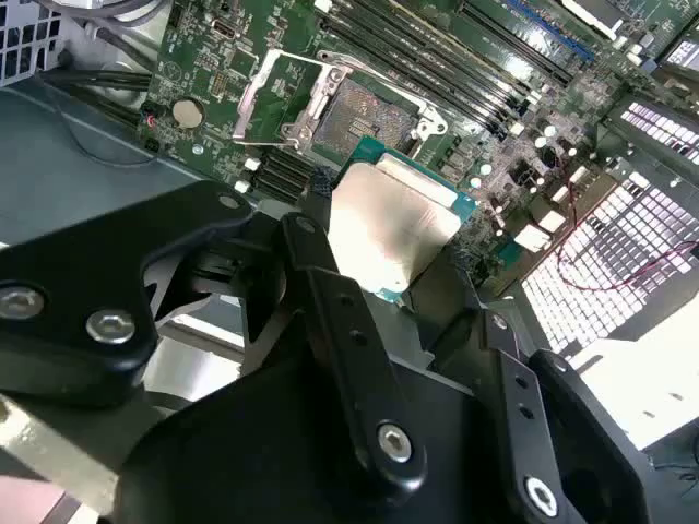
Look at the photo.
In this image, the depth of the point at (332, 472) is roughly 6.2 centimetres.
In this image, the depth of the point at (617, 263) is roughly 26.6 centimetres.
In this image, the depth of the cpu at pixel (392, 224) is roughly 14.8 centimetres.
In this image, the depth of the point at (209, 261) is roughly 9.9 centimetres.
